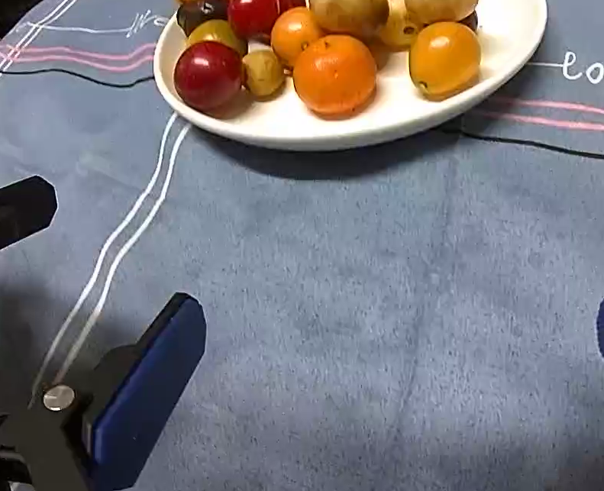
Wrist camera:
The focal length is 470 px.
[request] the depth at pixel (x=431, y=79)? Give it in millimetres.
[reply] 219 millimetres
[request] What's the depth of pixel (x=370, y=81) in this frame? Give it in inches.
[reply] 9.0 inches
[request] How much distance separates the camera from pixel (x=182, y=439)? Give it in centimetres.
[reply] 17.3 centimetres
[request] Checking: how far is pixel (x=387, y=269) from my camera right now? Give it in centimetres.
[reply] 19.3 centimetres
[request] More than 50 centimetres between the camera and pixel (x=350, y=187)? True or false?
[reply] false
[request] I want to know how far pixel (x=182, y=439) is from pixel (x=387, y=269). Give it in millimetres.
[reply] 111 millimetres
